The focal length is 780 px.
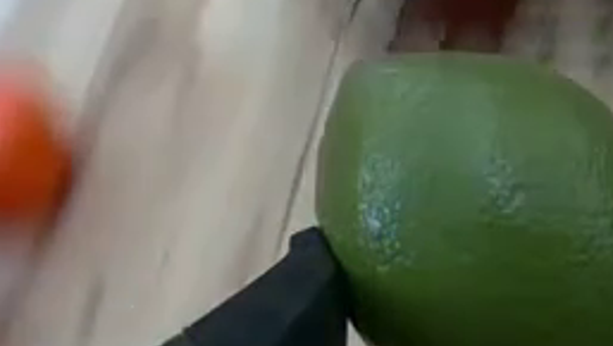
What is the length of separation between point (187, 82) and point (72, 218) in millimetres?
92

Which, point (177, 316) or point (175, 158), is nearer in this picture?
point (177, 316)

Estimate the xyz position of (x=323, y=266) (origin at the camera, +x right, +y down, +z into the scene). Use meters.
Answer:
(0.002, 0.011, 0.096)

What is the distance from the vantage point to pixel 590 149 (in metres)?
0.089

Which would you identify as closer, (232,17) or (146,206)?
(146,206)

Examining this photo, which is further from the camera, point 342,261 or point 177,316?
point 177,316

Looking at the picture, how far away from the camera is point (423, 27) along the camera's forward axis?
1.315ft

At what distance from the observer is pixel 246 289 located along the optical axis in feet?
0.294

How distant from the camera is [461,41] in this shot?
39.2 centimetres

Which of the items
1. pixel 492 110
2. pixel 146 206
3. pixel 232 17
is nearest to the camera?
pixel 492 110

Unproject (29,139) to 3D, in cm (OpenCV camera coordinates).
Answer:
(-12.6, -1.6, 38.7)

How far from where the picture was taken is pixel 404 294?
89 mm

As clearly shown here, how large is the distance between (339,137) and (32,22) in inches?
17.41

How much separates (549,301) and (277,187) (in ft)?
1.007

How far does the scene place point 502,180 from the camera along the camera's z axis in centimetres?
8.7

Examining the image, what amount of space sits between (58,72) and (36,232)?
0.344 ft

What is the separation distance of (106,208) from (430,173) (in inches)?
13.35

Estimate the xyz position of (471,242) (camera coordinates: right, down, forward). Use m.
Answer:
(0.019, 0.008, 0.086)

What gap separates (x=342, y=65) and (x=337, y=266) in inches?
12.85

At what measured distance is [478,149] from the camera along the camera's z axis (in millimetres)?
89

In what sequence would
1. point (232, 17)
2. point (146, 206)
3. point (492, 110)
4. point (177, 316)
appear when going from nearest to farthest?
point (492, 110) → point (177, 316) → point (146, 206) → point (232, 17)

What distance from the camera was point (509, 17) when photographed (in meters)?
0.383

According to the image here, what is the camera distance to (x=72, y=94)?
1.509 ft
